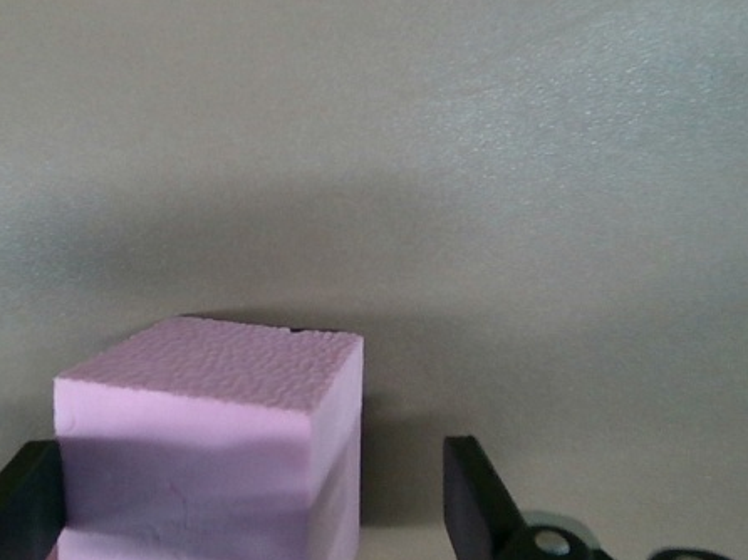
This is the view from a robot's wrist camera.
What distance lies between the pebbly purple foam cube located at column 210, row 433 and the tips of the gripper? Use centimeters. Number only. 3.1
